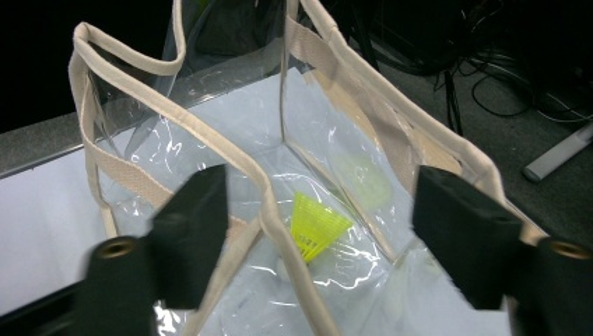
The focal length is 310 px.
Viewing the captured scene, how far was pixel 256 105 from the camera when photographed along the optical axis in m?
0.424

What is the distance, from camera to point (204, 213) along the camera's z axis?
2.93 inches

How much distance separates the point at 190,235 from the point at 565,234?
137.2 cm

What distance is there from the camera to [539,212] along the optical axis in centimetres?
108.0

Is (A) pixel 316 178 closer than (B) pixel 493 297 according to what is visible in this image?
No

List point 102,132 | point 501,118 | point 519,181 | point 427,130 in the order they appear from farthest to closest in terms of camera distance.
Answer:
1. point 501,118
2. point 519,181
3. point 102,132
4. point 427,130

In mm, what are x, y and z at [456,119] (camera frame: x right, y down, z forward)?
(698, -207, 1315)

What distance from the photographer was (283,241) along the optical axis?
0.412 ft

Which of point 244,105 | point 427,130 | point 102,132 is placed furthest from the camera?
point 244,105

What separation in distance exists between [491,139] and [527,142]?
0.154 metres

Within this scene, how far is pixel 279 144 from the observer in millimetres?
391

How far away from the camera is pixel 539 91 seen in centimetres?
138.3

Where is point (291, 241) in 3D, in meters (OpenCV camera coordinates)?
(-0.002, 0.030, 0.125)

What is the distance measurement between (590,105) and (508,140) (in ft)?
1.640

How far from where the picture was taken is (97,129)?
0.646ft

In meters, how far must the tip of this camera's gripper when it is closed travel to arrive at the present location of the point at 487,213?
0.056

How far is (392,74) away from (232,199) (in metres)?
1.351

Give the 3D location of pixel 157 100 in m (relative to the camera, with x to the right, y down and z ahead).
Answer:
(-0.079, -0.038, 0.172)

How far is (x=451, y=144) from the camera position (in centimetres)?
13.9

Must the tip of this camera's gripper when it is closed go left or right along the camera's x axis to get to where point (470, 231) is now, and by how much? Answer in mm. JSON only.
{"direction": "right", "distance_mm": 32}

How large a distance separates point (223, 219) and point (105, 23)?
3.463 feet

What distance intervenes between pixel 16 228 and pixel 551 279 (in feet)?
1.392

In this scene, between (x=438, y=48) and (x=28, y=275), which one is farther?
(x=438, y=48)

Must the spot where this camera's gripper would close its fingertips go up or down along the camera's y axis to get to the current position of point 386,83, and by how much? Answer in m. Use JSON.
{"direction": "up", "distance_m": 0.050}

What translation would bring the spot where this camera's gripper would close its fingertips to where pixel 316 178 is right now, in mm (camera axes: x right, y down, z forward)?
(16, 7, 250)

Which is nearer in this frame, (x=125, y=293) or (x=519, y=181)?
(x=125, y=293)

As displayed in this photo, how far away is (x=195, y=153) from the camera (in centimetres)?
35.0
